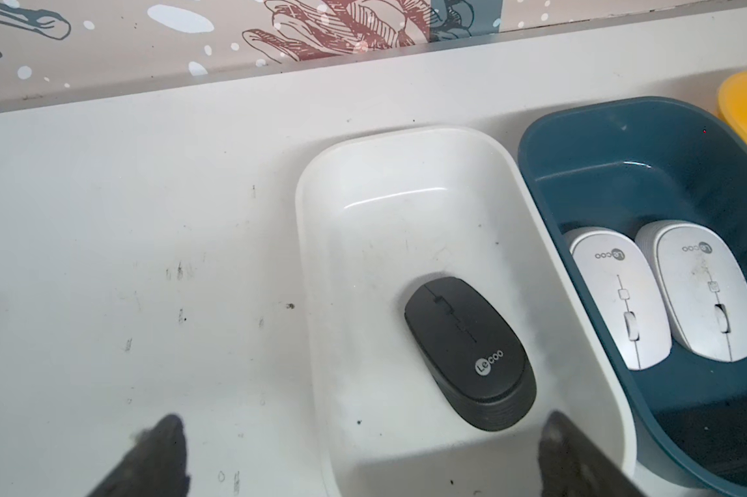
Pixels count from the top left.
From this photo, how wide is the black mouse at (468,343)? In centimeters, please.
5.8 cm

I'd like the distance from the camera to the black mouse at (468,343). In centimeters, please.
28.3 cm

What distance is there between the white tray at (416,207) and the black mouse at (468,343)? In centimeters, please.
12.4 cm

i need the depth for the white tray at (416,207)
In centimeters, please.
37.8 cm

